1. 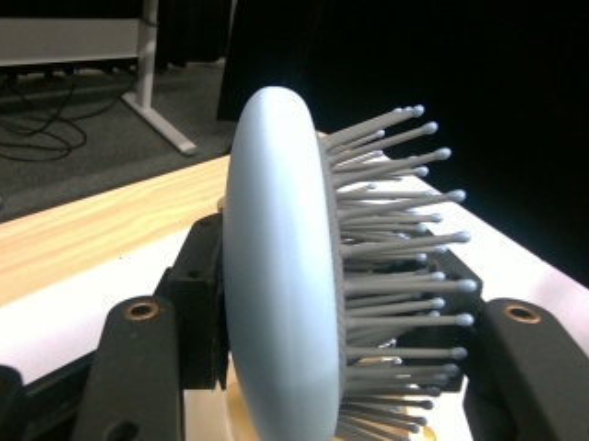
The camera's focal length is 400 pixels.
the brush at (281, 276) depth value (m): 0.066
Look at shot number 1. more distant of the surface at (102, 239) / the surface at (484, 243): surface at (484, 243)
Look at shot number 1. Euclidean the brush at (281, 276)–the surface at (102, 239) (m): 0.319
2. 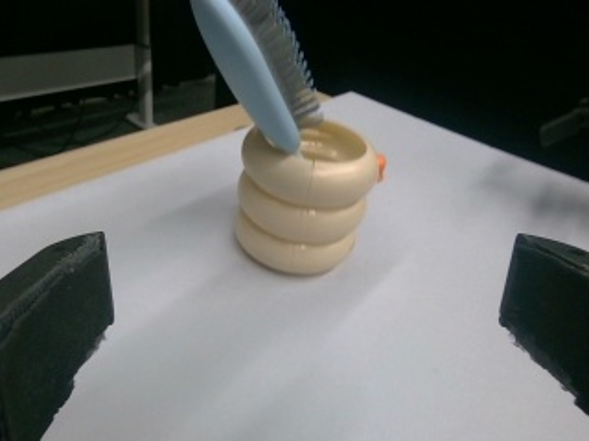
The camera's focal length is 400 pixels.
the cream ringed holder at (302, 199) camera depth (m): 0.271
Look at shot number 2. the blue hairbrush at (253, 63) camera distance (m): 0.204
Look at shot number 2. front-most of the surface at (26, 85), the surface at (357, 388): surface at (357, 388)
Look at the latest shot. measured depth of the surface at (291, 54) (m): 0.218
